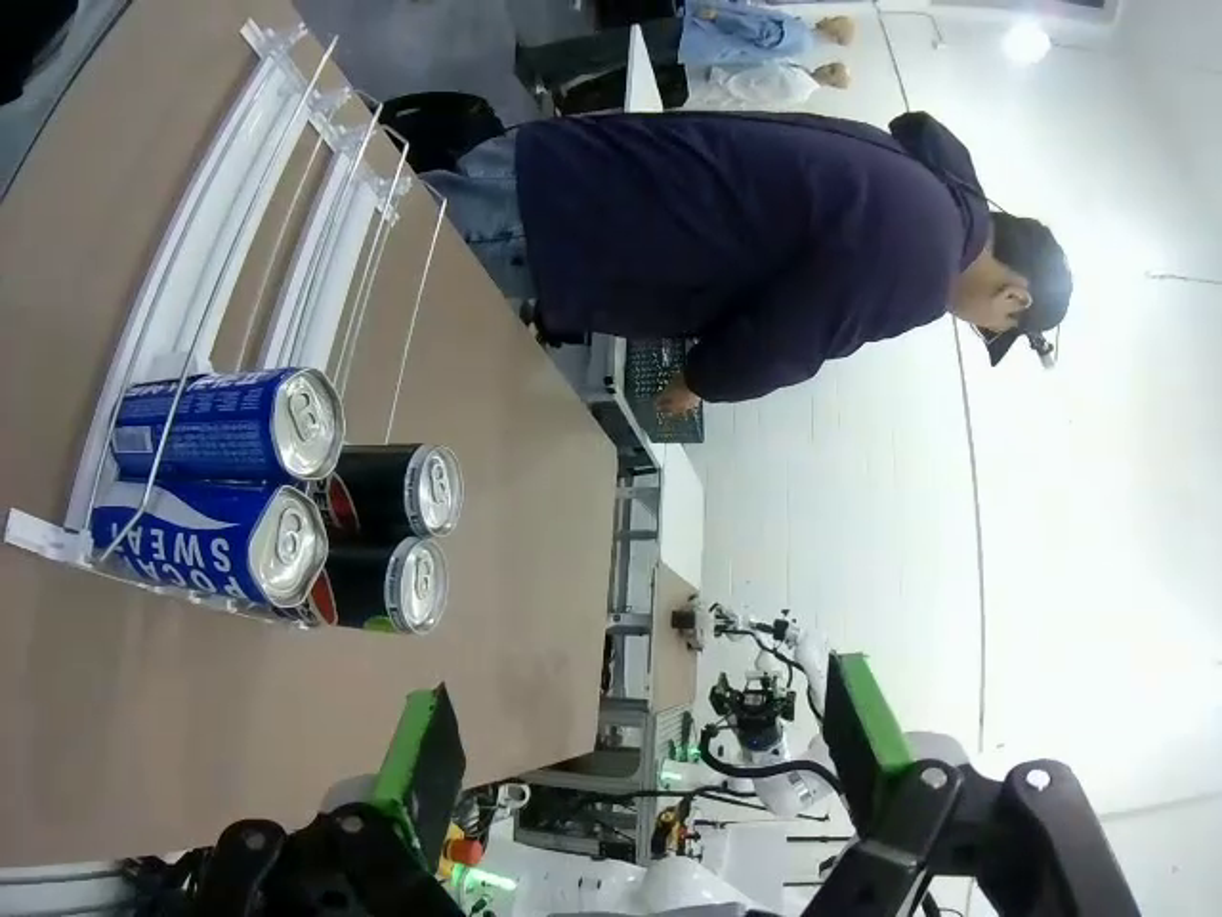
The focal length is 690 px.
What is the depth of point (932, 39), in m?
4.891
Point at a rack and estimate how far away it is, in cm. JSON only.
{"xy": [167, 339], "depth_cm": 33.8}
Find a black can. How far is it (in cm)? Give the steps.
Location: (388, 491)
Endpoints: (385, 447), (390, 539)
Size in pixels = √((390 - 385)² + (539 - 447)²) = 92 px
True size ≈ 5.2 cm
Depth = focal length × true size / size in pixels = 690 × 5.2 / 92 = 39.0 cm
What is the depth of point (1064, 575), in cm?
387.3
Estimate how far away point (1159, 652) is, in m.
3.414
